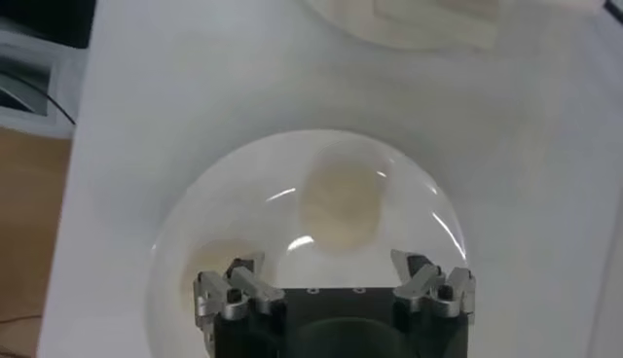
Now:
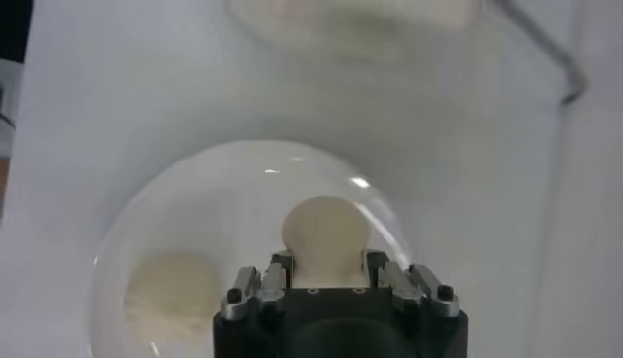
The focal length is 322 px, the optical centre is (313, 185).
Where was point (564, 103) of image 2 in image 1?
out of view
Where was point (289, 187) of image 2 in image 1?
[345, 178]
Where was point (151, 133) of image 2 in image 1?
[206, 121]
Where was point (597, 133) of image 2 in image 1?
out of view
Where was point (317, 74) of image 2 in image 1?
[375, 60]
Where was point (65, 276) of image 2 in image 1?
[122, 263]
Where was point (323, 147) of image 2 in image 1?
[379, 137]
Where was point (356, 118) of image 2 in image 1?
[414, 107]
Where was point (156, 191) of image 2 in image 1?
[212, 180]
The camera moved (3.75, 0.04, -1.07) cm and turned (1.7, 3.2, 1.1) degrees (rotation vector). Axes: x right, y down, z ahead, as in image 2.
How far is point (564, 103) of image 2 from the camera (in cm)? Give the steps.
In image 1: out of view, so can't triangulate
Depth by eye: about 42.1 cm
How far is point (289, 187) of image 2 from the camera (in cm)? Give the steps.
In image 1: (345, 178)
Lens distortion: small
With the camera's turn undone = (345, 178) rotated by (-1.7, -3.2, -1.1) degrees = (327, 187)
Parallax in x = 327 - 289 = 38 px
Pixels from centre = 327 - 313 = 14 px
Depth = (focal length * move right - pixels from centre * move ahead) / parallax = (322 * 3.75 - 14 * (-1.07)) / 38 = (1207.5 - (-14.98)) / 38 = 1222.48 / 38 = 32.2 cm
